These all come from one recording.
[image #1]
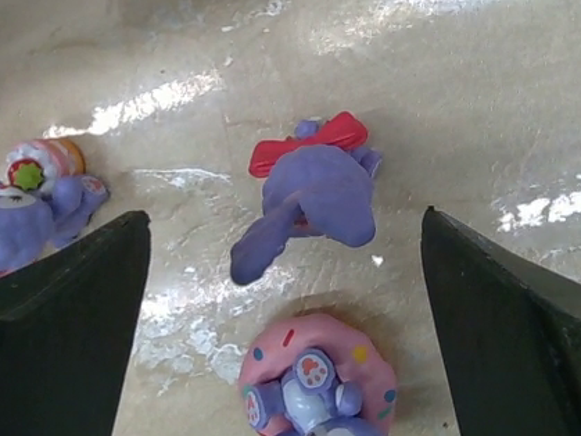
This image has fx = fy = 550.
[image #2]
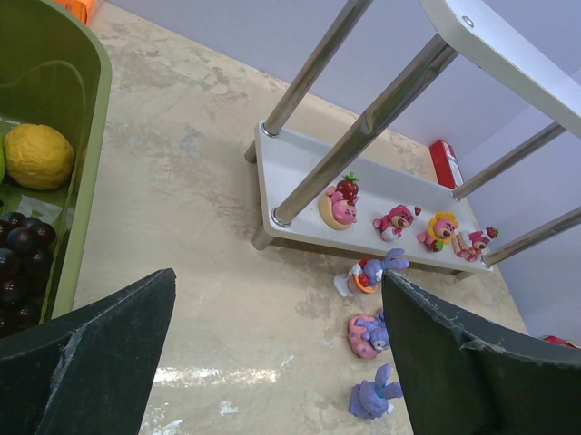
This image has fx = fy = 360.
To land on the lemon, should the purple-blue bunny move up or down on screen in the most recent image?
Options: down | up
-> up
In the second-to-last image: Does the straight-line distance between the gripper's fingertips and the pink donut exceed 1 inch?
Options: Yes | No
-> Yes
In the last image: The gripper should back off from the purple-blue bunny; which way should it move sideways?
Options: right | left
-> left
